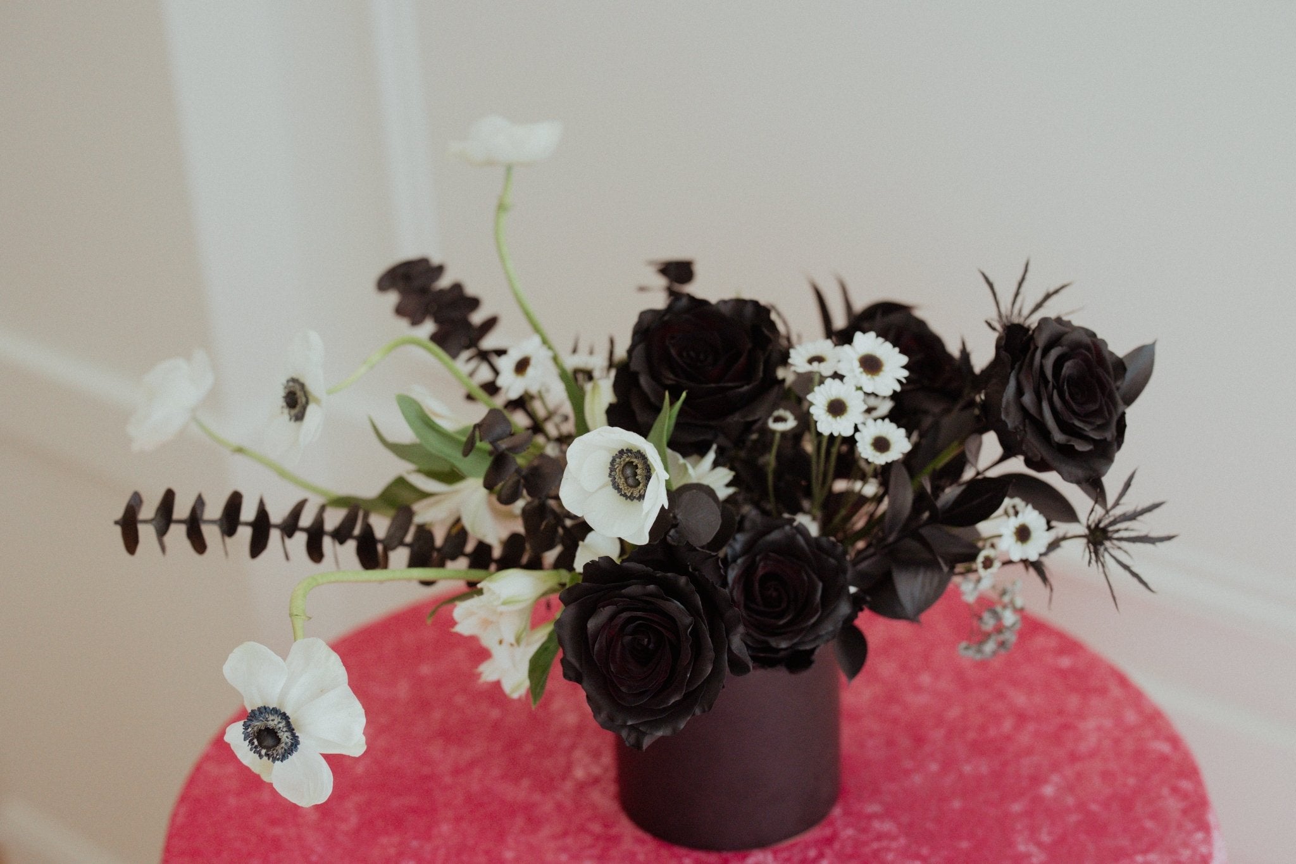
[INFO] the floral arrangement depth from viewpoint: 90 cm.
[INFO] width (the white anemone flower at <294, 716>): 8 cm.
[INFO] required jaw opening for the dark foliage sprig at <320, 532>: 3 cm.
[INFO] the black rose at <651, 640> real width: 10 cm.
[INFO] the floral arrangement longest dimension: 52 cm.
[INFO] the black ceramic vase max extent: 13 cm.
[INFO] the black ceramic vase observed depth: 99 cm.
